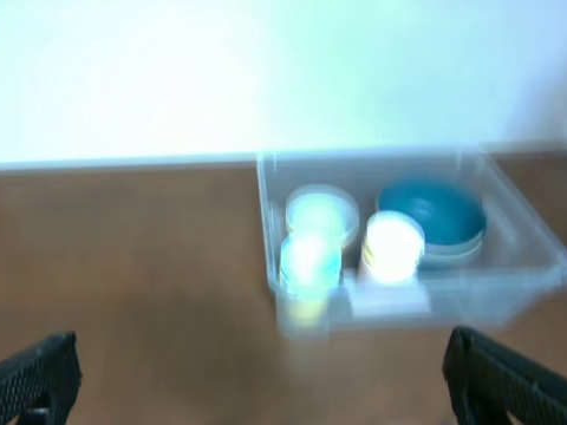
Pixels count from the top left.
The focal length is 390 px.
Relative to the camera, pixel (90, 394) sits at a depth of 473 millimetres.
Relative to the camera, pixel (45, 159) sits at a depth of 783 millimetres.
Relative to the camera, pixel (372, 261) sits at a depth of 526 millimetres.
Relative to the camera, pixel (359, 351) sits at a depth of 545 millimetres.
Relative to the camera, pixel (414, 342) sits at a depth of 560 millimetres.
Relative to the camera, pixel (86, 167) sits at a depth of 804 millimetres.
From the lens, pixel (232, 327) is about 558 millimetres away.
